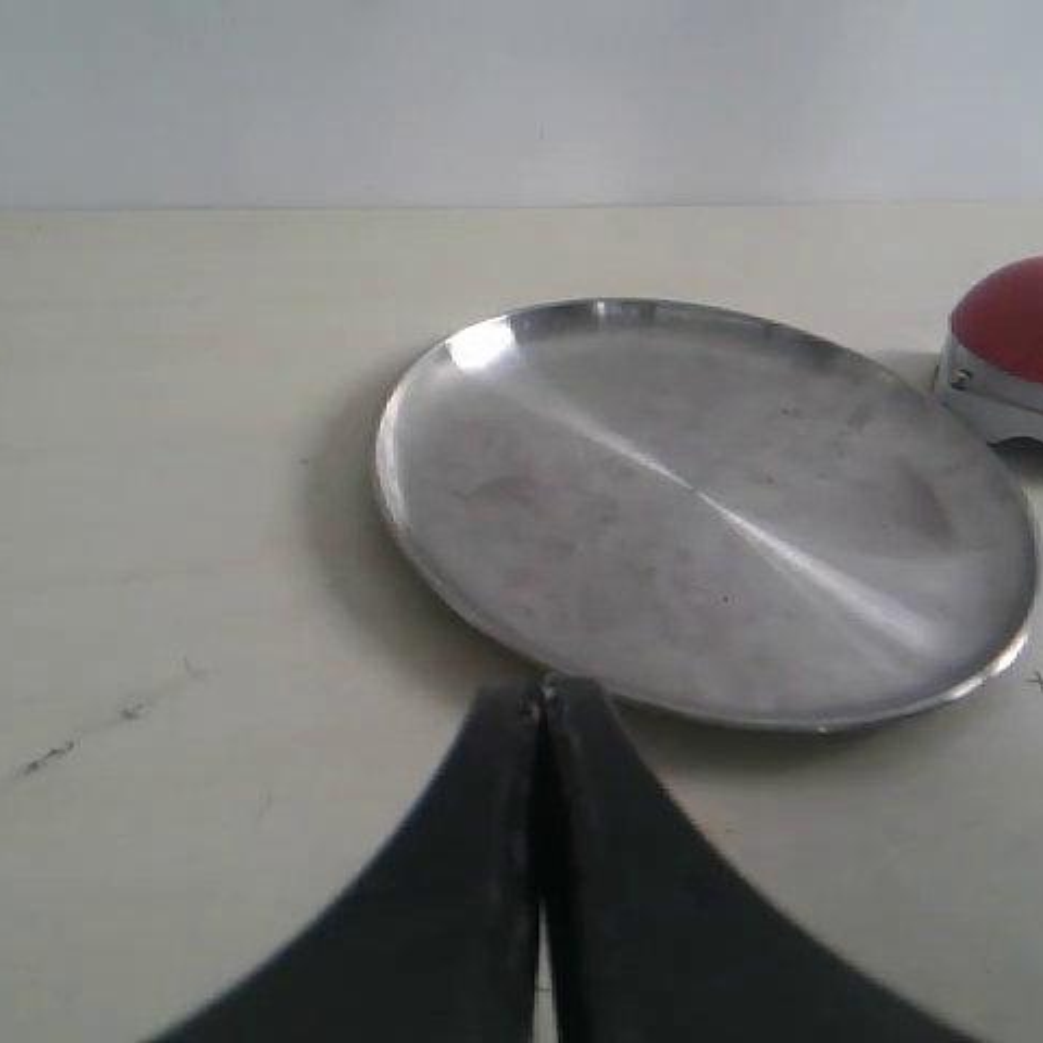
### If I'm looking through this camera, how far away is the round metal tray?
42.0 centimeters.

